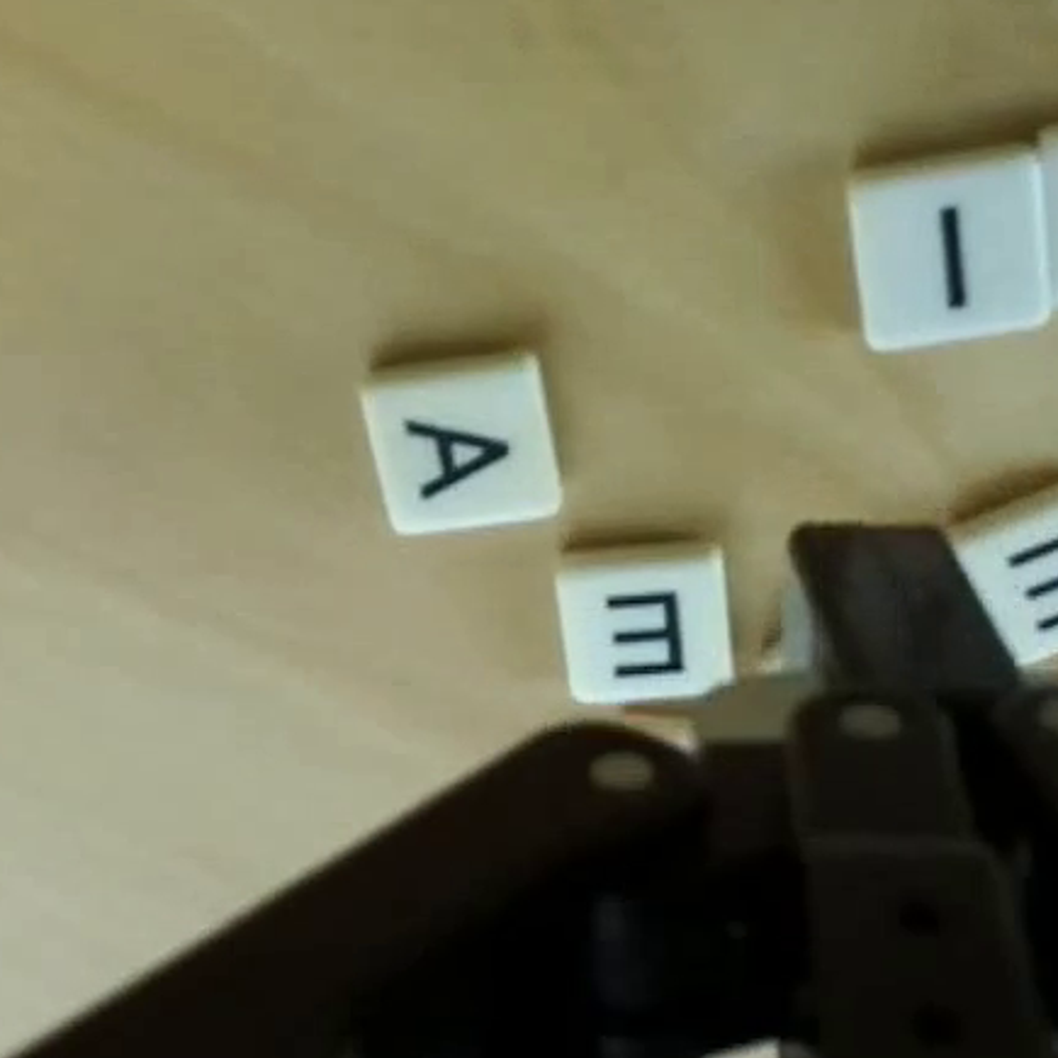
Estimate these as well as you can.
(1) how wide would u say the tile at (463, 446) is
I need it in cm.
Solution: 1.9 cm.
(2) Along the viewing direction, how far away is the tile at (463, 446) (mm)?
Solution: 189 mm.
